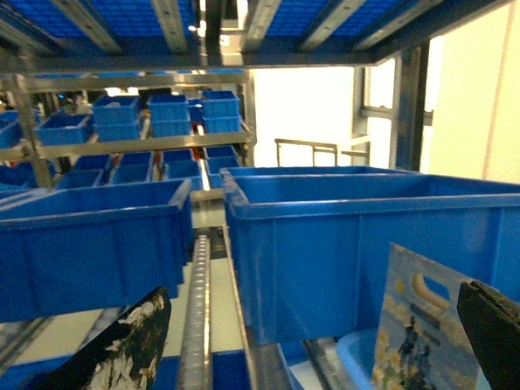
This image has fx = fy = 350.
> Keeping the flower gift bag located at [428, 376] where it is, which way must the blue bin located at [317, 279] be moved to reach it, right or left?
Right.
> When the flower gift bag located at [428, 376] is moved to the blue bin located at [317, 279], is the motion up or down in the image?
Up.
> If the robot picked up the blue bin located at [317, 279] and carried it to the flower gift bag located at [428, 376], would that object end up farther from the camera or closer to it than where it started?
Closer.
